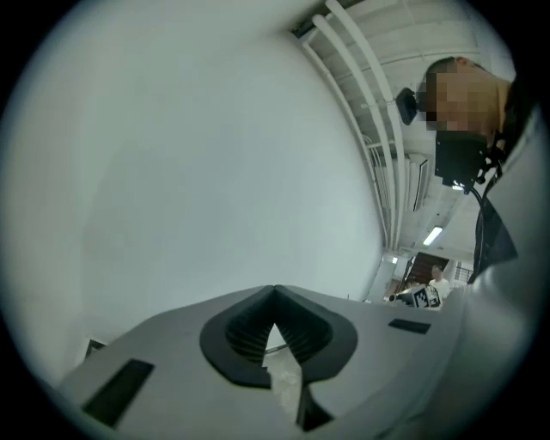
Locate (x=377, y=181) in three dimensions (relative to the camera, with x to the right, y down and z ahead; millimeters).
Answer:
(2187, -850, 2330)

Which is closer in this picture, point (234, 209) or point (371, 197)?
point (234, 209)

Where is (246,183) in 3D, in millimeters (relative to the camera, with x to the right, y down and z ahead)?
(-183, -225, 751)

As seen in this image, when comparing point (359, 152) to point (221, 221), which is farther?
point (359, 152)

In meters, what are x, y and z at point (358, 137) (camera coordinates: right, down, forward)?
(1.260, -1.290, 1.589)

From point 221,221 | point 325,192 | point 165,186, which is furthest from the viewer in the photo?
point 325,192

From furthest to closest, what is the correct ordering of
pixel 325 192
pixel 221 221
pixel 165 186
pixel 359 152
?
pixel 359 152
pixel 325 192
pixel 221 221
pixel 165 186

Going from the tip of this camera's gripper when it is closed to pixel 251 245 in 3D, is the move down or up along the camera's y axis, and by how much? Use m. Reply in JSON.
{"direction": "down", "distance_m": 0.108}

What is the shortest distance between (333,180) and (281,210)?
0.798 meters

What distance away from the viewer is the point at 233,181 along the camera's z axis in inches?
27.55

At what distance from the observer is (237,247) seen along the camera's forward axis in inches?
30.38

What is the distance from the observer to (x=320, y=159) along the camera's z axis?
1.160 meters

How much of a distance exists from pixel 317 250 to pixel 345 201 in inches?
31.60

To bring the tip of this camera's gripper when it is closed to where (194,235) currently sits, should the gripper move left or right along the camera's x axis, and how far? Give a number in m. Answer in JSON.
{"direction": "left", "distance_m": 0.432}

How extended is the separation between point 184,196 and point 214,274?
47.0cm

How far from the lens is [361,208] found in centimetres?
203.7

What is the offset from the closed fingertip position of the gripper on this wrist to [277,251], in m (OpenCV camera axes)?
(-0.004, 0.181, 0.867)

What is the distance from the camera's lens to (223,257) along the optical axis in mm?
723

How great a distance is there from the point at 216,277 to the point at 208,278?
0.173ft

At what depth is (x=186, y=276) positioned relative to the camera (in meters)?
0.593

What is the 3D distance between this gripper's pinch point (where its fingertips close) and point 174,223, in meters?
0.658

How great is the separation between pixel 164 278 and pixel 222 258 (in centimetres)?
33.8

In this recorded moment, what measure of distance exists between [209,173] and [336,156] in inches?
53.85

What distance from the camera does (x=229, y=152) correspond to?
657 mm

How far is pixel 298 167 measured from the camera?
3.293 ft

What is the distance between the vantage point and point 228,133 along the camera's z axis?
2.062 ft
